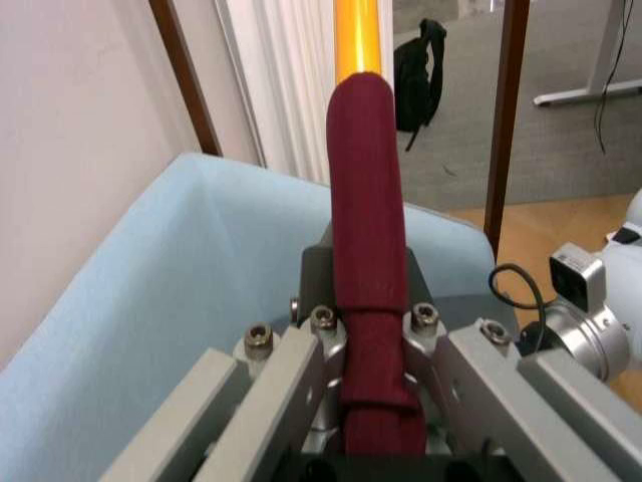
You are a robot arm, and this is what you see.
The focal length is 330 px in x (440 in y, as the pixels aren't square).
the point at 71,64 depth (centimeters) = 56
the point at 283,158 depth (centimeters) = 129
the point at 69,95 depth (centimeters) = 55
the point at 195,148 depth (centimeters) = 86
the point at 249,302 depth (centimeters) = 82
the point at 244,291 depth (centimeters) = 80
